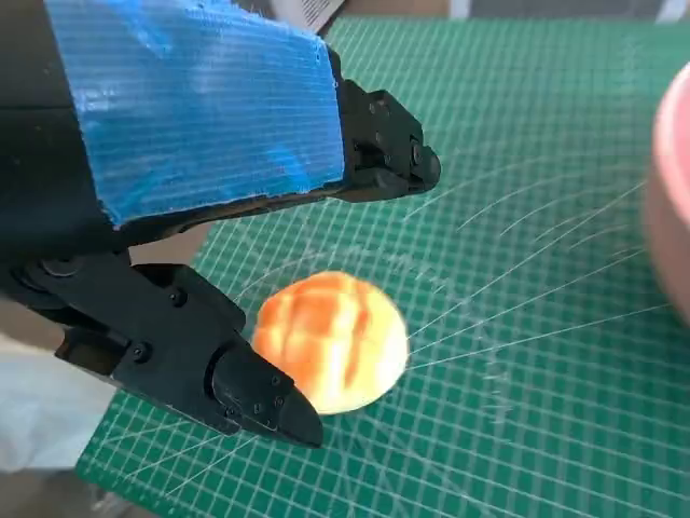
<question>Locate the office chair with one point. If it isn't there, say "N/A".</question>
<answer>N/A</answer>
